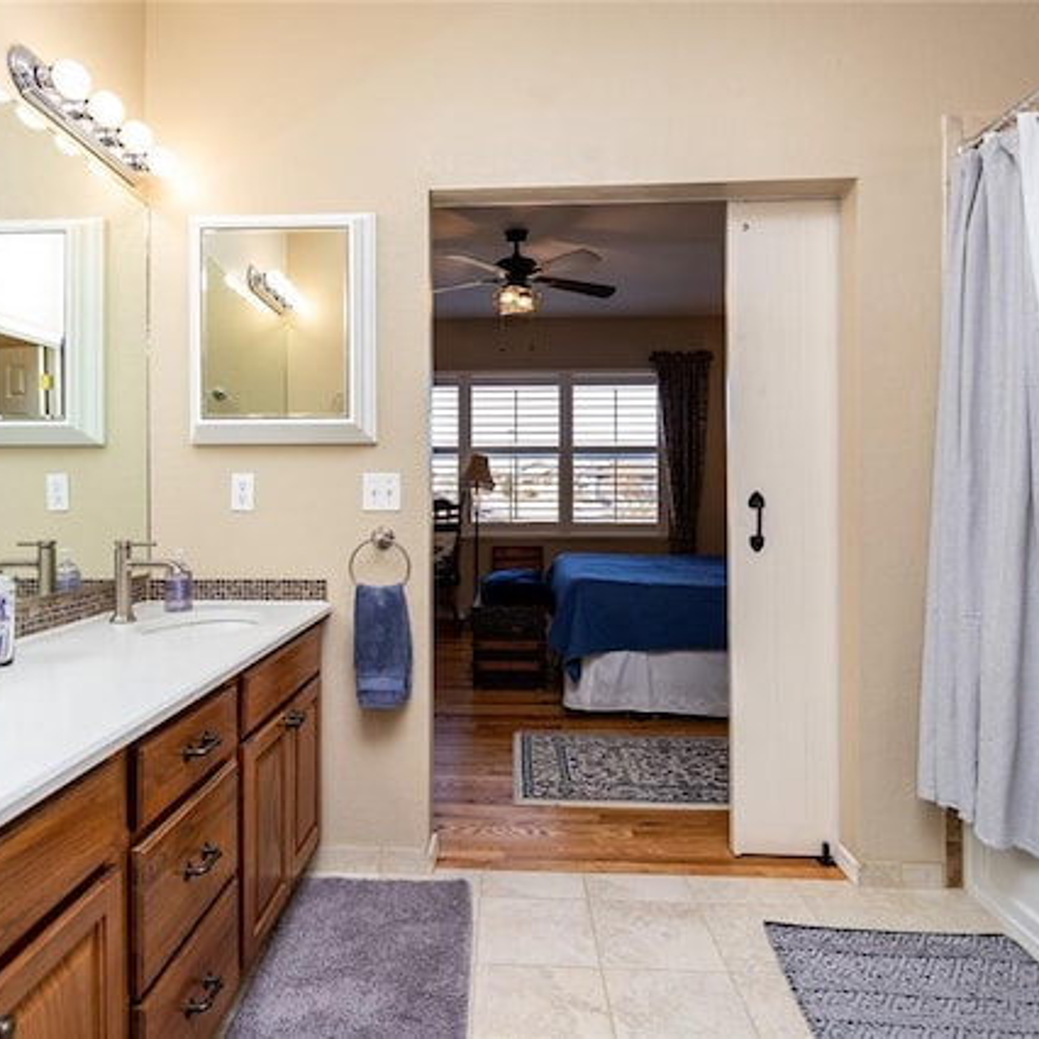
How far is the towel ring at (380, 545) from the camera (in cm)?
242.4
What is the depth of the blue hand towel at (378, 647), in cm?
232.8
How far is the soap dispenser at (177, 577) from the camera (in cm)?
232.0
